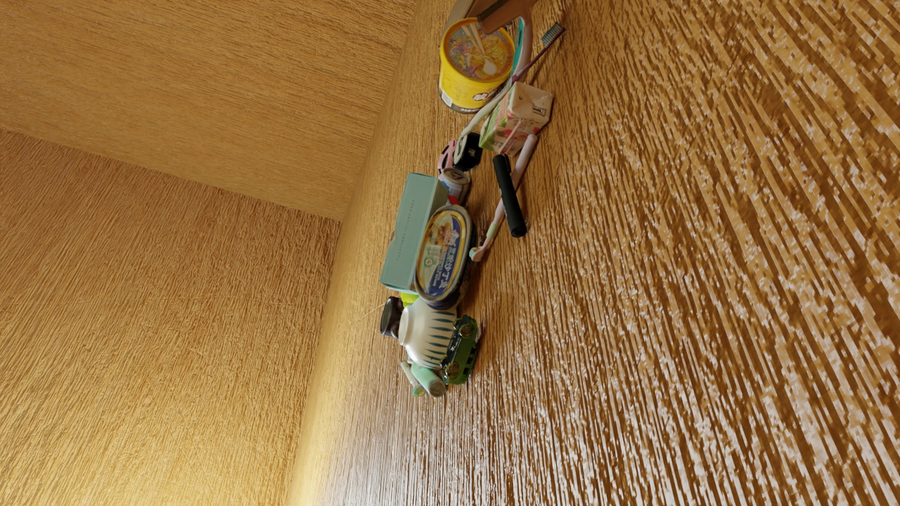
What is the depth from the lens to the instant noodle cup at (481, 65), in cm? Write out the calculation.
Opposite edges: (474, 18), (474, 113)
Physical size parallel to the image plane: about 15.3 cm
Size in pixels = 113 - 18 = 95 px
Focal length: about 650 px
Depth = focal length * physical size / size in pixels = 650 * 15.3 / 95 = 104.7 cm
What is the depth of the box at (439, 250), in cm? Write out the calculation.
Opposite edges: (454, 202), (433, 309)
Physical size parallel to the image plane: about 17.9 cm
Size in pixels = sqrt((454 - 433)^2 + (309 - 202)^2) = 109 px
Depth = focal length * physical size / size in pixels = 650 * 17.9 / 109 = 106.7 cm
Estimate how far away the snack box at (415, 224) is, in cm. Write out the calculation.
Opposite edges: (430, 175), (399, 291)
Physical size parallel to the image plane: about 17.8 cm
Size in pixels = sqrt((430 - 399)^2 + (291 - 175)^2) = 120 px
Depth = focal length * physical size / size in pixels = 650 * 17.8 / 120 = 96.4 cm
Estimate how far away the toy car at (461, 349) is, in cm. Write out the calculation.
Opposite edges: (470, 316), (448, 385)
Physical size parallel to the image plane: about 9.2 cm
Size in pixels = sqrt((470 - 448)^2 + (385 - 316)^2) = 72 px
Depth = focal length * physical size / size in pixels = 650 * 9.2 / 72 = 83.1 cm
